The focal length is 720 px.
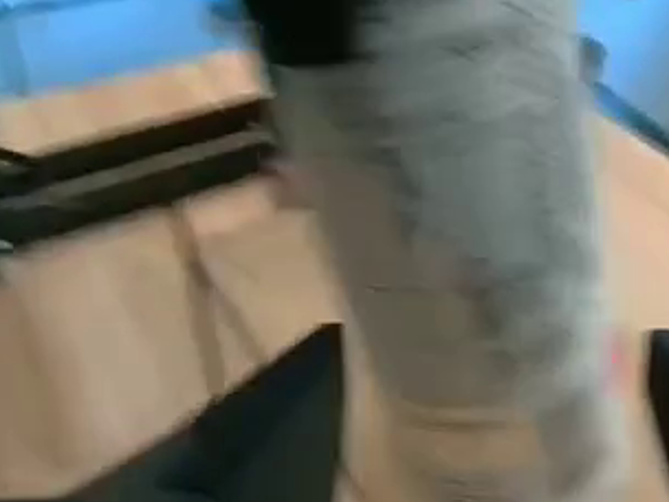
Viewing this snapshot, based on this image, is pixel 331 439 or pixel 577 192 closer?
pixel 331 439

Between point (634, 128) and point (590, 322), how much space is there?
6.913 feet

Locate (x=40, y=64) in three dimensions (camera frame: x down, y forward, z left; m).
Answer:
(-0.564, 2.303, 0.873)

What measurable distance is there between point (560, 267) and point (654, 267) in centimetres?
14.7

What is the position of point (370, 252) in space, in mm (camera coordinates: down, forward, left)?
(0, 124, -7)

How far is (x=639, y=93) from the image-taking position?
2.174 metres

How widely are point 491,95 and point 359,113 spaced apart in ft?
0.068

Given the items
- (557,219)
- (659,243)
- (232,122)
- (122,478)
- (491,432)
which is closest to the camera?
(122,478)

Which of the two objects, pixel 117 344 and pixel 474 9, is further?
pixel 117 344

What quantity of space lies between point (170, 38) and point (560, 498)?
2.454 m

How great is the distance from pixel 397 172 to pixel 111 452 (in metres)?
0.317

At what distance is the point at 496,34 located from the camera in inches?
4.07

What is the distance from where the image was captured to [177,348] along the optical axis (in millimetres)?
429

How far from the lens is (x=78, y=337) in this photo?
439 millimetres

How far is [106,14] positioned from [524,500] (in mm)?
2671

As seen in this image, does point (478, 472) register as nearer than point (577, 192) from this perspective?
No

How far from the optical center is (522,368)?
0.443ft

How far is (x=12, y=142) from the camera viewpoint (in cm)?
57.6

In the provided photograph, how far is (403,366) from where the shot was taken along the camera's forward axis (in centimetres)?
14.0

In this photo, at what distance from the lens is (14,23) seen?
2.497m

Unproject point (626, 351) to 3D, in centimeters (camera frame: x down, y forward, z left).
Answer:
(3.3, 22.6, -9.7)

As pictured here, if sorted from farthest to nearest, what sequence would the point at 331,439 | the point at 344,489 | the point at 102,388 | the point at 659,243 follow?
the point at 102,388
the point at 659,243
the point at 344,489
the point at 331,439

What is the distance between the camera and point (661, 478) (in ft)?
0.631
